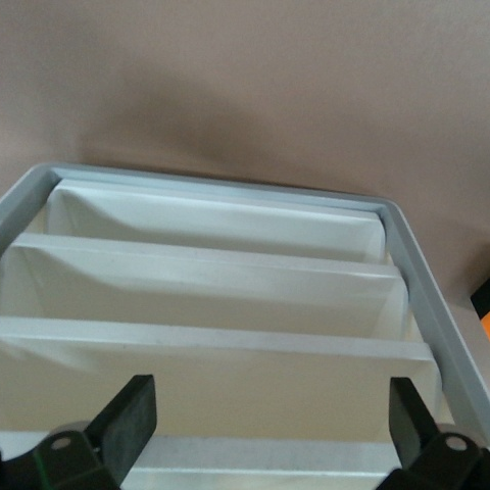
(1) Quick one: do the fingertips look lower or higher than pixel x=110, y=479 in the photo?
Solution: Higher.
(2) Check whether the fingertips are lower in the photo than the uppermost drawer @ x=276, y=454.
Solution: No.
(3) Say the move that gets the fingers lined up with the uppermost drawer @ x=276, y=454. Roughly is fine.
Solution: 1 mm to the right and 20 mm down.
